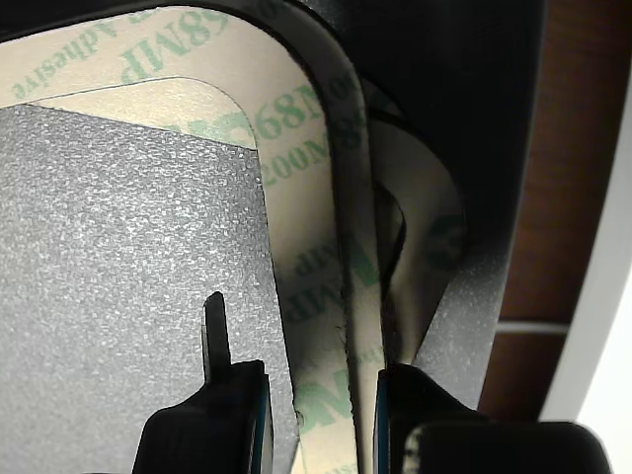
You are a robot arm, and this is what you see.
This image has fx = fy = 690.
Question: Is the spot at (346, 376) or the spot at (534, 307) the nearer one?
Answer: The spot at (346, 376) is closer to the camera.

Question: Is the spot at (409, 241) more than 10 inches from where the picture was taken?
Answer: No

Question: Can you tell if the spot at (536, 197) is more than 7.7 inches away from the camera?
Answer: Yes

Question: Can you tell how far the spot at (402, 71) is from the camera?
Answer: I'd say 4.6 inches.

